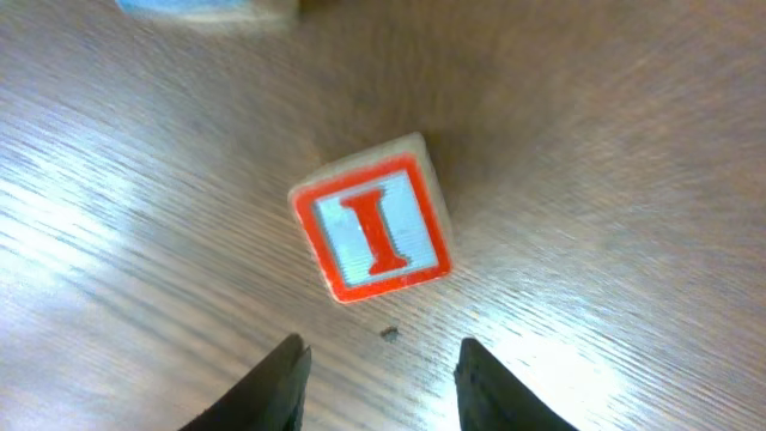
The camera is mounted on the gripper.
in my own camera frame should I move up or down so I'm pointing straight at the red-marked block near (x=368, y=204) Up from the camera's view.
